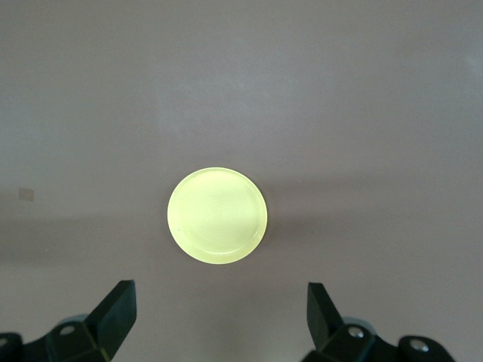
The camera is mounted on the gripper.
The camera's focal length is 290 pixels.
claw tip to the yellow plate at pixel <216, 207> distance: 15.3 inches.
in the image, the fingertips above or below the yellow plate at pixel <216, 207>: Below.
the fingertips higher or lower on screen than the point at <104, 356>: Higher.
